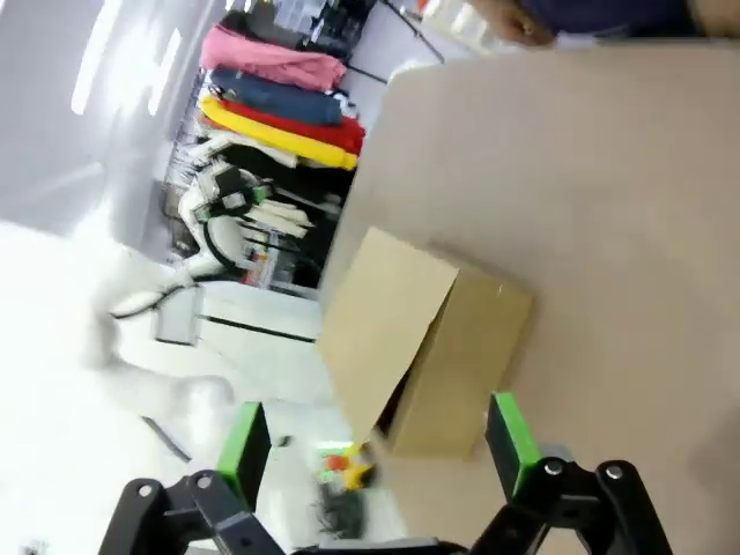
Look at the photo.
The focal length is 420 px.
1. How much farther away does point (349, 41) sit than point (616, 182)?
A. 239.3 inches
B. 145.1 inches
A. 239.3 inches
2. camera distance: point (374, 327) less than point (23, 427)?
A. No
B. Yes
B. Yes
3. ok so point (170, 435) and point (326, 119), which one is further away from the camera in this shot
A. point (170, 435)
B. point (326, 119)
B. point (326, 119)
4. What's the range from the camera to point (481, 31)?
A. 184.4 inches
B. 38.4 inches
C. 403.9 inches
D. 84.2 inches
D. 84.2 inches
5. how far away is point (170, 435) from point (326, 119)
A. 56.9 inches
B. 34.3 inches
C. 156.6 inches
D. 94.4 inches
A. 56.9 inches
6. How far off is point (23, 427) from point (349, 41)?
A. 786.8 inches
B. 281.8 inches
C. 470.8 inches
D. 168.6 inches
B. 281.8 inches
